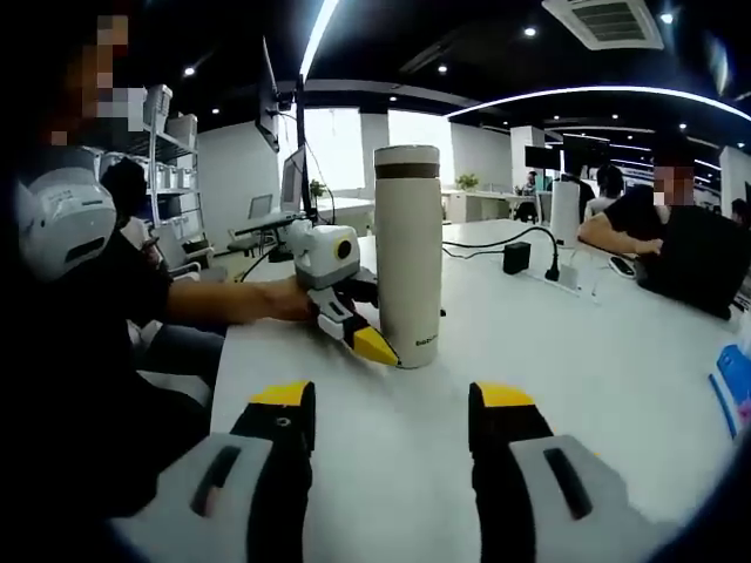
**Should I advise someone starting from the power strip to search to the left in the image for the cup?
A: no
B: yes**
B: yes

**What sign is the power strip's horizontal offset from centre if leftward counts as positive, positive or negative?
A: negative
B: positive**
A: negative

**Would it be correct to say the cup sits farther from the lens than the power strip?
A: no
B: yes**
A: no

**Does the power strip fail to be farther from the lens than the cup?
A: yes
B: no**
B: no

